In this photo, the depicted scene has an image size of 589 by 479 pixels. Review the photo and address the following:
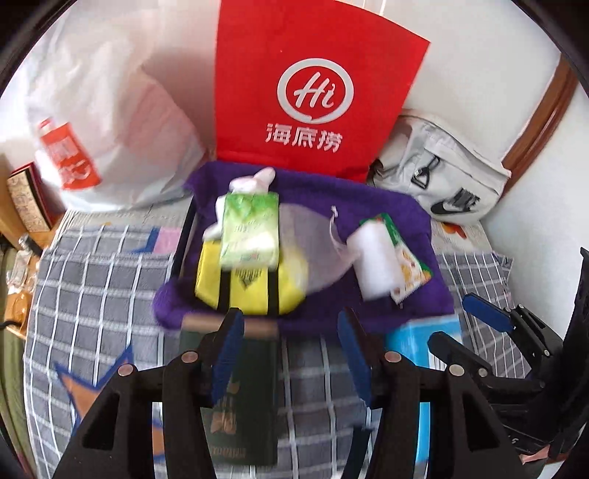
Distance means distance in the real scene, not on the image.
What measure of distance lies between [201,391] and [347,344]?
0.222 ft

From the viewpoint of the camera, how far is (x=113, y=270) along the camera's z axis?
0.211 meters

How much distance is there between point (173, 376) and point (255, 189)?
21.1 centimetres

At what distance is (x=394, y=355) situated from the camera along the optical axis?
2.96 inches

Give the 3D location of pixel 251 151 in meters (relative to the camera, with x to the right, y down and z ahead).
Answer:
(-0.052, -0.138, 0.274)

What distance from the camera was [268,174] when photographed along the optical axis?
11.07 inches

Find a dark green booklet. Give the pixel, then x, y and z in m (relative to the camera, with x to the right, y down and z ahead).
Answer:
(243, 416), at (-0.033, 0.114, 0.128)

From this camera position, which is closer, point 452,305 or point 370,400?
point 370,400

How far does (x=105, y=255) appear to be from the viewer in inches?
8.49

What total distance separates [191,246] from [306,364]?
7.04 inches

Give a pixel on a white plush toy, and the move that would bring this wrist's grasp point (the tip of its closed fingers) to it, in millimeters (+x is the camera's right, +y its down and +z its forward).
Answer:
[254, 181], offset (-41, -120, 117)

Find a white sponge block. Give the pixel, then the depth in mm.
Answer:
(376,258), 239 mm

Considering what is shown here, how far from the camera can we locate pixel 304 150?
0.274 metres

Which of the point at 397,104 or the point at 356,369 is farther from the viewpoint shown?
the point at 397,104

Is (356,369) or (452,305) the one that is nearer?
(356,369)

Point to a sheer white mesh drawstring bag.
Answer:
(313,240)

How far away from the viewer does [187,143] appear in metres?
0.240

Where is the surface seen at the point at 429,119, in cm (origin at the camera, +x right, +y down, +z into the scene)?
(20.2, -19.8, 23.9)

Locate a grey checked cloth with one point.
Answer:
(92, 280)

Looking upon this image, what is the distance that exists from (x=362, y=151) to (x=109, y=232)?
36.1 centimetres

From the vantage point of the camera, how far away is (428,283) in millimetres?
271

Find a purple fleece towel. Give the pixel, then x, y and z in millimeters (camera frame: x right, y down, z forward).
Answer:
[368, 199], at (119, -86, 325)

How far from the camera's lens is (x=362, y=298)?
259 mm
